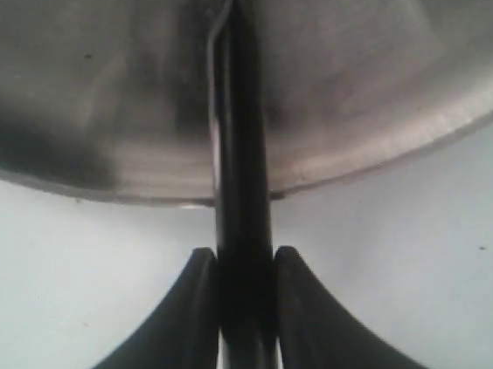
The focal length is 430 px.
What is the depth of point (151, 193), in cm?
13.4
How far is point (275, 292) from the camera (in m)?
0.094
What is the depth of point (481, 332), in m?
0.171
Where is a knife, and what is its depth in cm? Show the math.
Pixel: (239, 177)
Endpoints: (215, 204), (269, 202)
Size in pixels = sqrt((269 - 215)^2 + (204 - 202)^2) = 54 px
Actual size: about 1.4 cm
Distance from the camera = focal length * actual size / size in pixels = 430 * 1.4 / 54 = 11.1 cm
